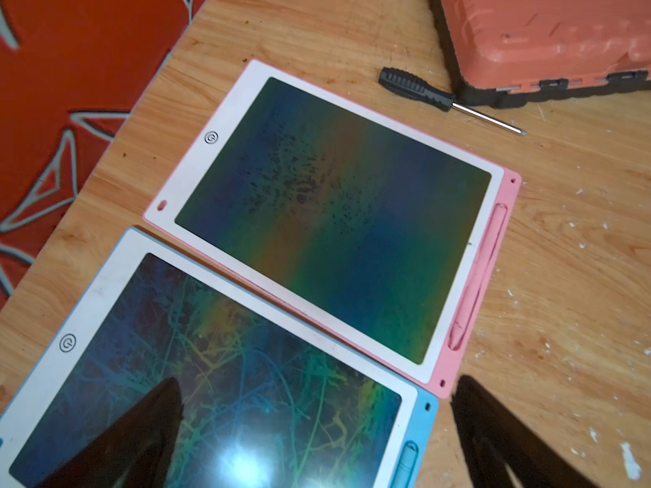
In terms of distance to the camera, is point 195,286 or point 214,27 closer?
point 195,286

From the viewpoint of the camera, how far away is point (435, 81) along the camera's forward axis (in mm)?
274

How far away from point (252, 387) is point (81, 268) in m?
0.18

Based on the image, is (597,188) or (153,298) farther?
(597,188)

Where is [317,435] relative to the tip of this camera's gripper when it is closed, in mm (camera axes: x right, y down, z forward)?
(-3, 76, 96)

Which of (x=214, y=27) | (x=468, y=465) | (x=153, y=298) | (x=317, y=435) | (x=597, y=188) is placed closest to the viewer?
(x=468, y=465)

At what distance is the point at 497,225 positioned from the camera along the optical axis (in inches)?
9.16

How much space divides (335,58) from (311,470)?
34.0cm

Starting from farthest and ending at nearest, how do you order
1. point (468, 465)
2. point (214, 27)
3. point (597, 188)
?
point (214, 27), point (597, 188), point (468, 465)

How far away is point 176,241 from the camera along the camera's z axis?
23.2 cm

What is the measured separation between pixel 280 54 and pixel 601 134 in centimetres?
31.6

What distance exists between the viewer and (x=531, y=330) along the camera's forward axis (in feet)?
0.70

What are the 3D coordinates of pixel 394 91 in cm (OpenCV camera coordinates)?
(6.6, -13.9, 26.5)

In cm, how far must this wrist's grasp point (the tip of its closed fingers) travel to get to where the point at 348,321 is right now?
11.9

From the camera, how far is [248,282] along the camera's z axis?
221mm

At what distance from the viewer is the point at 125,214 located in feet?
0.79

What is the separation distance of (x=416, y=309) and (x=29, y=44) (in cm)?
38.4

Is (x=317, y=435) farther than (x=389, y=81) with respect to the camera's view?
No

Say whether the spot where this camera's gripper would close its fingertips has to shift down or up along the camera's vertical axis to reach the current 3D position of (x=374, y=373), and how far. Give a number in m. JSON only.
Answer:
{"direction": "down", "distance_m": 0.040}

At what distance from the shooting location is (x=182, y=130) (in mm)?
262

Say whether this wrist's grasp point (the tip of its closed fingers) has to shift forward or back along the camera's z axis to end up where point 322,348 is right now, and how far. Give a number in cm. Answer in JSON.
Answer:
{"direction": "forward", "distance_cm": 11.1}

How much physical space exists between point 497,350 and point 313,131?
0.23 meters

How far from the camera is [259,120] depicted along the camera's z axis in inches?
10.25

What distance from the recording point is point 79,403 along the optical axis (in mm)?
199

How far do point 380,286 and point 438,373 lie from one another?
2.73 inches

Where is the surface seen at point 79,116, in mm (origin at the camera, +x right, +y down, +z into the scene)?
(-256, -124, 272)

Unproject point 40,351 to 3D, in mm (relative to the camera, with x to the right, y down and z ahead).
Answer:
(-228, 80, 212)
